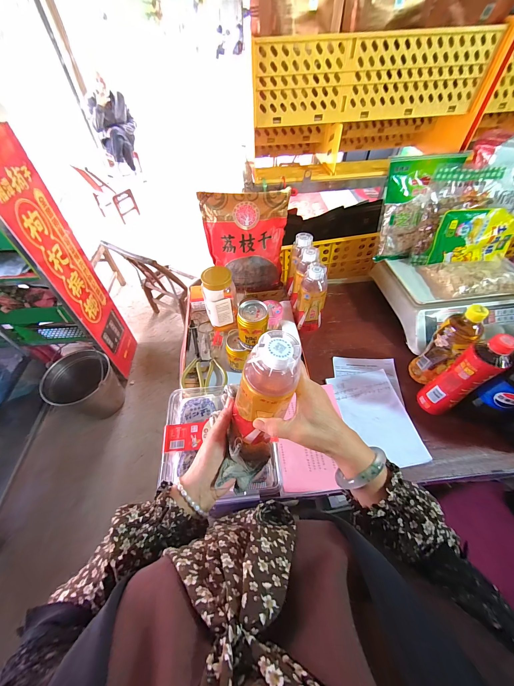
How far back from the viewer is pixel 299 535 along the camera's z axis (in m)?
0.238

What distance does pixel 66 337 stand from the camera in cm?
128.0

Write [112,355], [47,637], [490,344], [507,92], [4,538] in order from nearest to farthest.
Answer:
[47,637], [490,344], [507,92], [4,538], [112,355]

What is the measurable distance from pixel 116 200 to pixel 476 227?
2.707 metres

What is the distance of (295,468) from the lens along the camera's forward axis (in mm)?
469

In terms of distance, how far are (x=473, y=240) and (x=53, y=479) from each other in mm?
1656

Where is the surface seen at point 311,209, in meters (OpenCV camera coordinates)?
(0.491, -1.208, 2.325)

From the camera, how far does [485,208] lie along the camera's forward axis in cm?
56.2

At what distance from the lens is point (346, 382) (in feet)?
1.891

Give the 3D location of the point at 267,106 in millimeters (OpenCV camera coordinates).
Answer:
(21, -454, 493)

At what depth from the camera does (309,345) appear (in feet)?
2.079

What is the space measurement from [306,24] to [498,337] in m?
0.616

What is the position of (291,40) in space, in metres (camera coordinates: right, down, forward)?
(0.059, -0.512, 0.435)

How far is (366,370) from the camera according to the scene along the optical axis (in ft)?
1.931

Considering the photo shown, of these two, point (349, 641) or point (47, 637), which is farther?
point (47, 637)

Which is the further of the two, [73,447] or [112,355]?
[112,355]

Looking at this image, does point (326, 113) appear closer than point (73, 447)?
Yes

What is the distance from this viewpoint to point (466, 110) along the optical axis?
1.682ft

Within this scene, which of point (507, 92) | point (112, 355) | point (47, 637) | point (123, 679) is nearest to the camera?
point (123, 679)

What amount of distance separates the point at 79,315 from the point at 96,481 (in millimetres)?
747

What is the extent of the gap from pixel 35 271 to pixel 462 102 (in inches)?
50.83

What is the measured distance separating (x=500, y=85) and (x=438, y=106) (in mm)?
106

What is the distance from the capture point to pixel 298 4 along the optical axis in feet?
1.373
